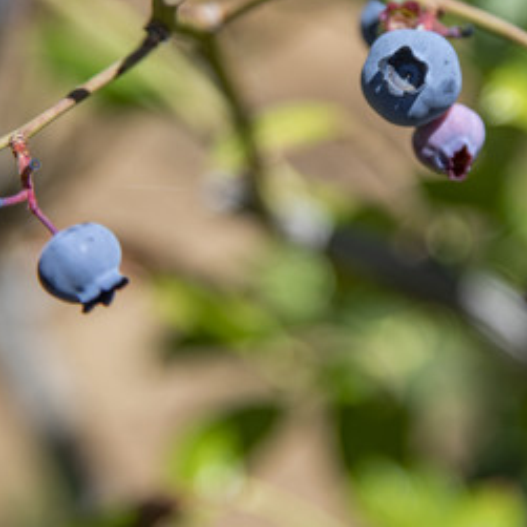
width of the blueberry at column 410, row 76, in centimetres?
1.3 centimetres
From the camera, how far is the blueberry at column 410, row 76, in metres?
0.226 metres
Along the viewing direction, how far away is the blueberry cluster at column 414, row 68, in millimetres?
225 millimetres
